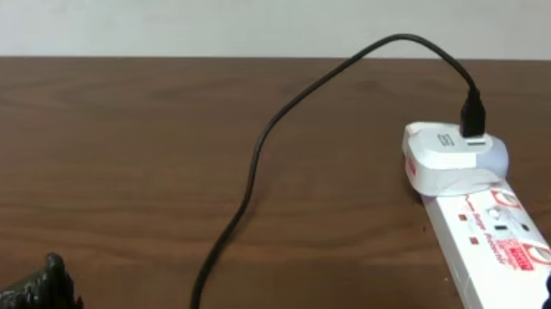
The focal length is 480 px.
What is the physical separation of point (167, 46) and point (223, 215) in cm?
31.9

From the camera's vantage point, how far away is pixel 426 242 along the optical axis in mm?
335

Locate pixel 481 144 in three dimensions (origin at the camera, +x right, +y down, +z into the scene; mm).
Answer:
(148, -7, 335)

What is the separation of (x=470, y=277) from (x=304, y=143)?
0.671ft

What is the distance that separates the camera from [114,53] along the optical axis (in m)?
0.614

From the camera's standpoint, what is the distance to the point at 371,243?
1.101 feet

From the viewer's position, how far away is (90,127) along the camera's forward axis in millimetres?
475

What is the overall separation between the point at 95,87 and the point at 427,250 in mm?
407

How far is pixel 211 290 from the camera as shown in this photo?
0.306 meters

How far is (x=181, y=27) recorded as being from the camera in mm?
593

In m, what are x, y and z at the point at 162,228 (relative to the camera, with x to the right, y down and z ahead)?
(-0.081, 0.054, 0.355)

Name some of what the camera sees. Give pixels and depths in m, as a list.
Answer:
- strip [500,265]: 0.285 m

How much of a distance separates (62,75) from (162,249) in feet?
1.096

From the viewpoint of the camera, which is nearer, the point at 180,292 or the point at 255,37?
the point at 180,292

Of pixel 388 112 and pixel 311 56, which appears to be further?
pixel 311 56

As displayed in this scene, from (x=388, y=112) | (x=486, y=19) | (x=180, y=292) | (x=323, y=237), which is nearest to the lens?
(x=180, y=292)

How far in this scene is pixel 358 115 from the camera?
1.593 feet

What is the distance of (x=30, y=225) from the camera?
0.360 metres
